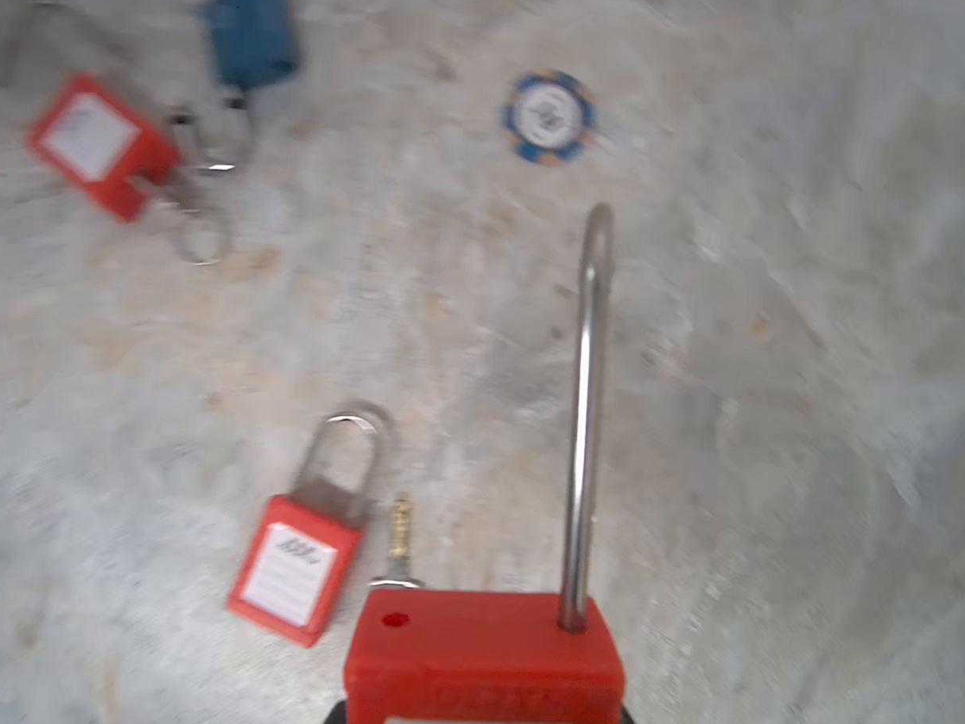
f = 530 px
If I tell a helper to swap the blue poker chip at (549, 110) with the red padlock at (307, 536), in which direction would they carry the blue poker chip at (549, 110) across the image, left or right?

left

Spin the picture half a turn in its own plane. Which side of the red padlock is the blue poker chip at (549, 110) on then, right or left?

left

